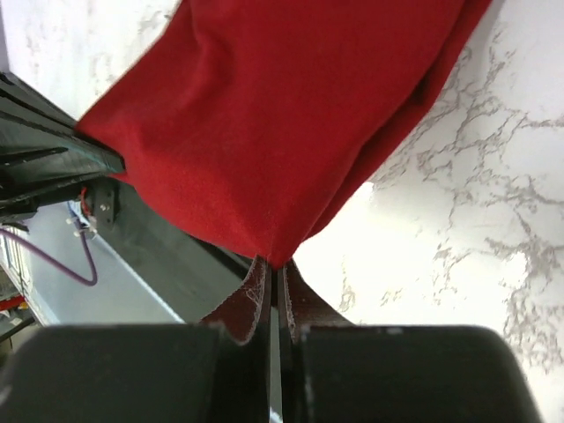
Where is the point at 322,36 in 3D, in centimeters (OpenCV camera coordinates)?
(2.3, -9.5, 18.5)

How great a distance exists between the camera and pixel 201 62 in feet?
0.70

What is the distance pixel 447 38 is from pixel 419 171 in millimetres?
71

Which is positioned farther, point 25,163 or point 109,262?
point 109,262

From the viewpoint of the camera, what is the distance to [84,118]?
221 mm

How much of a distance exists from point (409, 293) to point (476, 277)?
0.143ft

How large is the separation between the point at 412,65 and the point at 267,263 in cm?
12.3

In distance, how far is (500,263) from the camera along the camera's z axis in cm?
18.8

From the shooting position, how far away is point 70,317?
692 millimetres

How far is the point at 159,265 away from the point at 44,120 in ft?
0.78

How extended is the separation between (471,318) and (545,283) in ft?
0.15

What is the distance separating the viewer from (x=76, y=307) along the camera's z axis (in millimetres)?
658

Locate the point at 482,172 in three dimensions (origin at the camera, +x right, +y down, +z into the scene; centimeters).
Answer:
(10.8, -2.1, 18.3)

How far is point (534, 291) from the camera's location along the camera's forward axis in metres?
0.18

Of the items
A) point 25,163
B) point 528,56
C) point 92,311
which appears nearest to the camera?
point 528,56

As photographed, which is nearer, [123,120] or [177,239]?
[123,120]

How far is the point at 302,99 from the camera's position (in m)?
0.18

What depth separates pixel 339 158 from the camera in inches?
6.37

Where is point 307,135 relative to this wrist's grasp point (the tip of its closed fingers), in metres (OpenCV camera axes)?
(0.015, -0.059, 0.024)

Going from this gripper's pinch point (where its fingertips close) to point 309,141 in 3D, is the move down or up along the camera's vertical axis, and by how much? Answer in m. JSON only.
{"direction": "up", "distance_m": 0.056}

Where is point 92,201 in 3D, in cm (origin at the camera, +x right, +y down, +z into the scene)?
(-25.9, -1.5, 47.2)

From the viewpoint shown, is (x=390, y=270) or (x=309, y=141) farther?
(x=390, y=270)

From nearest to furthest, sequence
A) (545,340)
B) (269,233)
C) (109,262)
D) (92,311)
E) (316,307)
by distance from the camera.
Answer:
1. (316,307)
2. (269,233)
3. (545,340)
4. (109,262)
5. (92,311)

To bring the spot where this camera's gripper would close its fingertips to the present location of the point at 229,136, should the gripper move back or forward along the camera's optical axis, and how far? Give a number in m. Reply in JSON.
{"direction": "forward", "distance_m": 0.030}

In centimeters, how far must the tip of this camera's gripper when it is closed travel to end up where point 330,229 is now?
11.0

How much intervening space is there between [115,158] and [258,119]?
0.11 meters

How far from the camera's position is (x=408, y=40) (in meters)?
0.17
